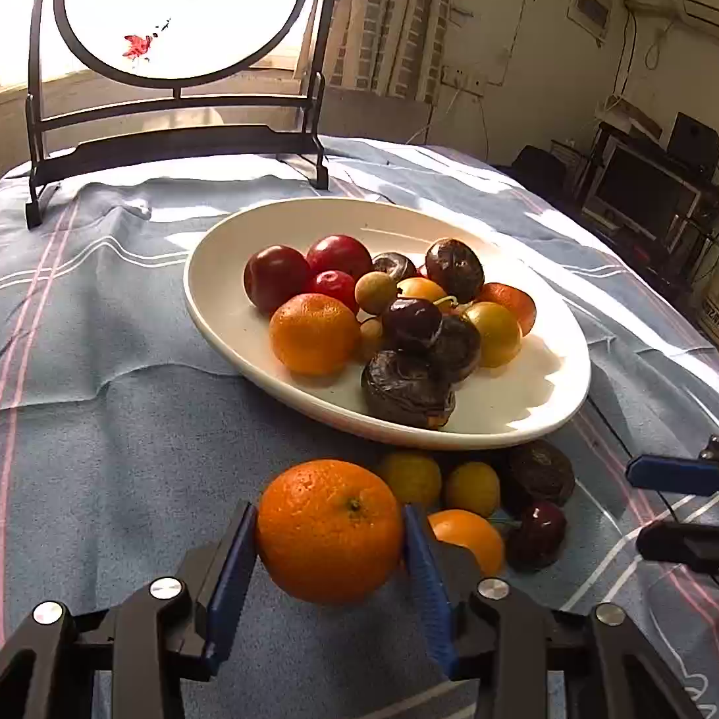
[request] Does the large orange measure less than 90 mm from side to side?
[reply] yes
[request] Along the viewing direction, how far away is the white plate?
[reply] 218 mm
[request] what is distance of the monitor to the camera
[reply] 1027 mm
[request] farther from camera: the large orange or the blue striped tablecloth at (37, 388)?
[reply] the blue striped tablecloth
